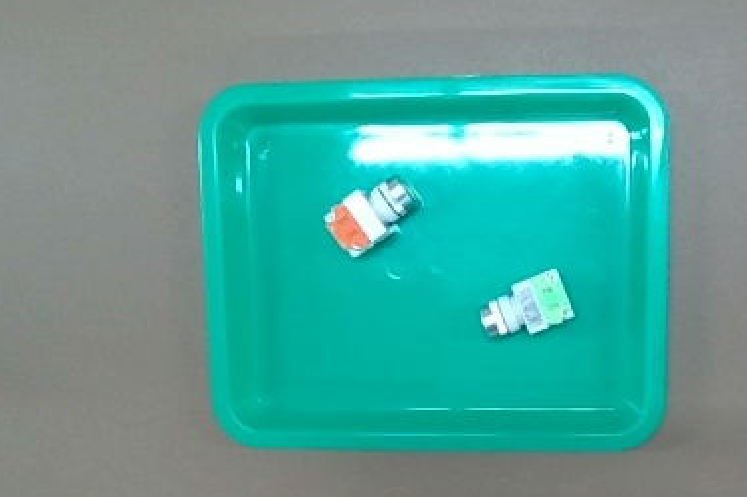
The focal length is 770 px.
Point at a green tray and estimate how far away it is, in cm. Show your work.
Location: (367, 353)
Edges: (207, 263), (666, 263)
Span in pixels = 666 - 207 = 459 px
Physical span ≈ 33.1 cm
Depth = focal length * physical span / span in pixels = 770 * 33.1 / 459 = 55.5 cm
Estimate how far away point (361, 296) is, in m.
0.58
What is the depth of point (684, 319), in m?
0.57
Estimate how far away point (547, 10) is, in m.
0.55
